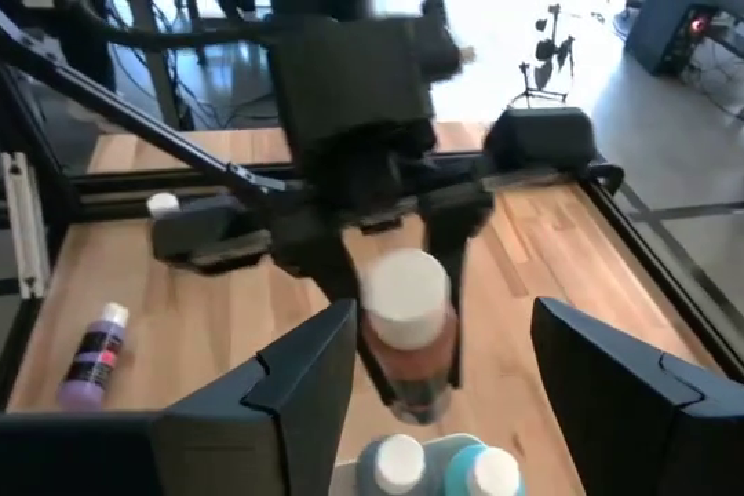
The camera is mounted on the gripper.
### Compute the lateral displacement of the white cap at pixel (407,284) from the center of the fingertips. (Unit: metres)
Left by 0.012 m

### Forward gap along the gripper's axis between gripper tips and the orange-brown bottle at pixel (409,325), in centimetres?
2.5 cm

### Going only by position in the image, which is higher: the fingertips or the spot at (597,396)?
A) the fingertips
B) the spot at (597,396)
A

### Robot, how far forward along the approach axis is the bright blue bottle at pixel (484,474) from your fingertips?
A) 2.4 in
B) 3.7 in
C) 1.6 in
B

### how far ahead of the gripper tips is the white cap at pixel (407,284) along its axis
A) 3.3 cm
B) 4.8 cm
A

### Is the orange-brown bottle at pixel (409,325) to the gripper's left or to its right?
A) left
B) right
A

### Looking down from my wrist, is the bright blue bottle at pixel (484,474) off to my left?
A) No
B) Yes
A

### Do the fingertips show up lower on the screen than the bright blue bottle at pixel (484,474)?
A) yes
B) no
B

